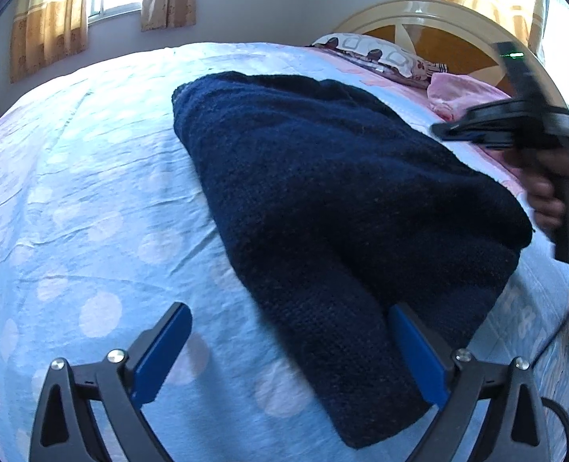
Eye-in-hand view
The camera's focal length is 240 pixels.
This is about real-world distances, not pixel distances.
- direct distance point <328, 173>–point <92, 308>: 15.5 cm
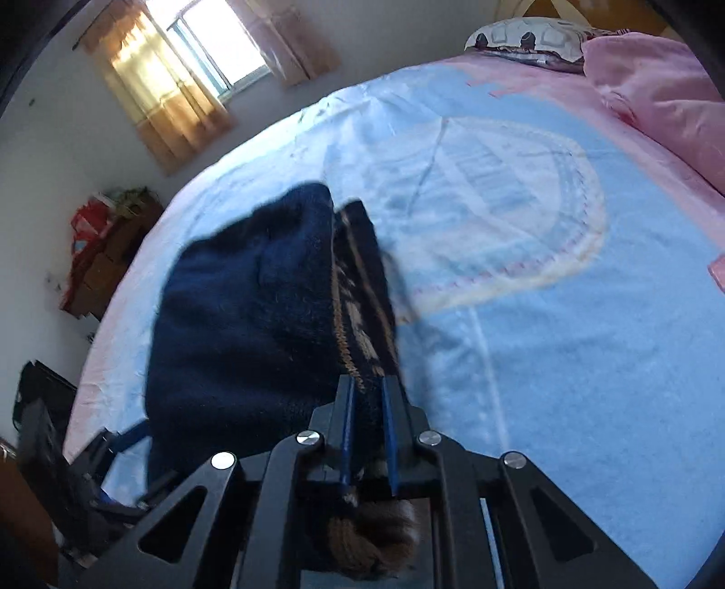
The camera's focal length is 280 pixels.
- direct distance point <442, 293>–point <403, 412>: 10.9 cm
